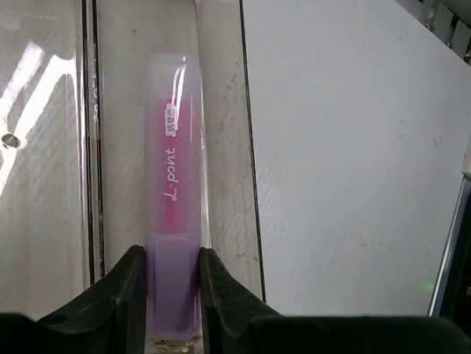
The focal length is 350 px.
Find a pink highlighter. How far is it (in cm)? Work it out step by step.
Pixel: (172, 74)
Opposite edges: (172, 54), (172, 340)
Apparent size = 340 − 54 = 286 px
Actual size ≈ 11.2 cm
Depth = focal length × actual size ÷ apparent size = 350 × 11.2 ÷ 286 = 13.7 cm
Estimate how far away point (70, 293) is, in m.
0.195
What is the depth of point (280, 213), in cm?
24.7
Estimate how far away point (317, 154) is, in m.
0.263
